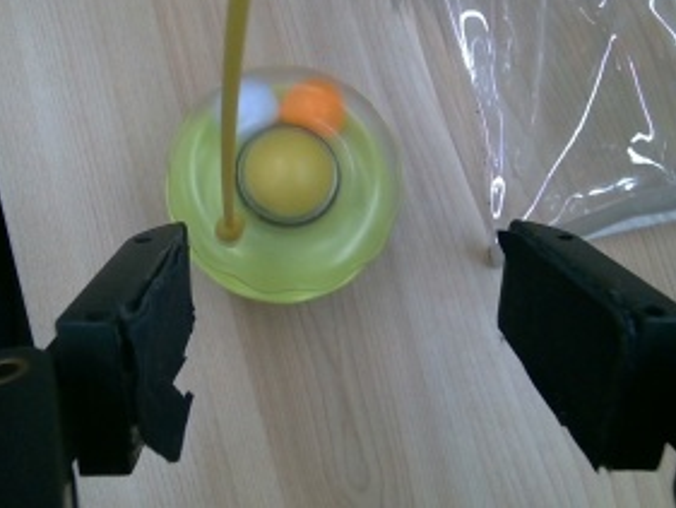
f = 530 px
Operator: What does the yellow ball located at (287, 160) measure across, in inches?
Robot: 1.4 inches
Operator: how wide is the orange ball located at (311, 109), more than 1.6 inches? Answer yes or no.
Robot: no
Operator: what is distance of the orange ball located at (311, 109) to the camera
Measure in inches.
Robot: 7.5 inches
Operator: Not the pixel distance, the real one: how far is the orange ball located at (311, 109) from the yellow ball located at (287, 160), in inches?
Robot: 0.9 inches
